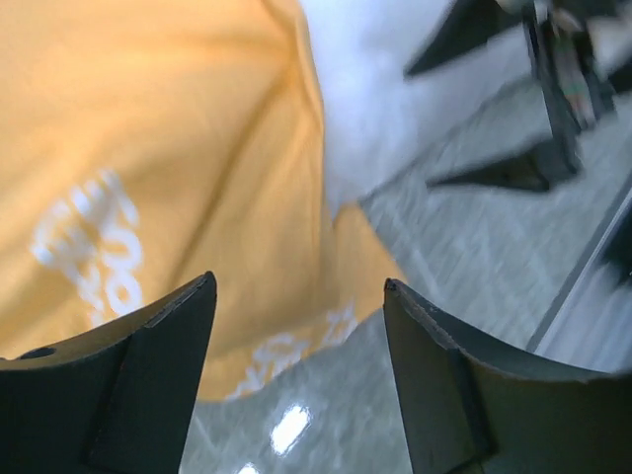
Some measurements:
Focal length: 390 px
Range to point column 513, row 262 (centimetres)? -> 42.3
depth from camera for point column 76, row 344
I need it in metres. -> 0.082
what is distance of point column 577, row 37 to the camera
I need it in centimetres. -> 16.0
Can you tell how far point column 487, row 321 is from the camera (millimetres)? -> 402
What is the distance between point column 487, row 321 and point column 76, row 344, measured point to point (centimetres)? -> 40.0
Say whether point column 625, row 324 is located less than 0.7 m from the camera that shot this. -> Yes.
